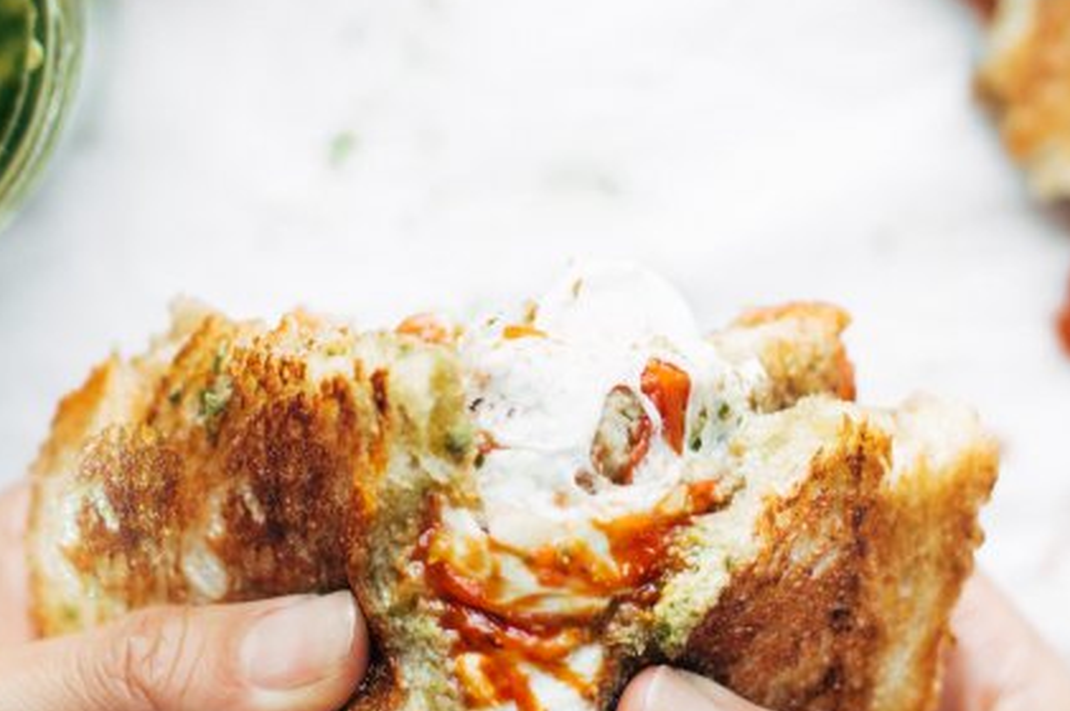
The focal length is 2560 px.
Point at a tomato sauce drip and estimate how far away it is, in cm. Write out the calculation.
Position in the image: (545, 631)
Edges: (476, 656), (715, 488)
Apparent span = √((715 − 476)² + (656 − 488)²) = 292 px
Actual span ≈ 3.9 cm
Depth = focal length × actual span / apparent span = 2560 × 3.9 / 292 = 34.2 cm
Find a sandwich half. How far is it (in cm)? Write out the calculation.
Position in the image: (509, 664)
Edges: (44, 625), (944, 625)
Apparent span = 944 − 44 = 900 px
Actual span ≈ 12.2 cm
Depth = focal length × actual span / apparent span = 2560 × 12.2 / 900 = 34.7 cm
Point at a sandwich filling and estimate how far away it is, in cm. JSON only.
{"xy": [545, 618], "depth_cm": 33.8}
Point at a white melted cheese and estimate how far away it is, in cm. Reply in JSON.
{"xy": [555, 468], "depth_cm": 33.3}
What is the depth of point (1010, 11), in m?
0.472
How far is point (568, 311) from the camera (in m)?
0.342
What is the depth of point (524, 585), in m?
0.336
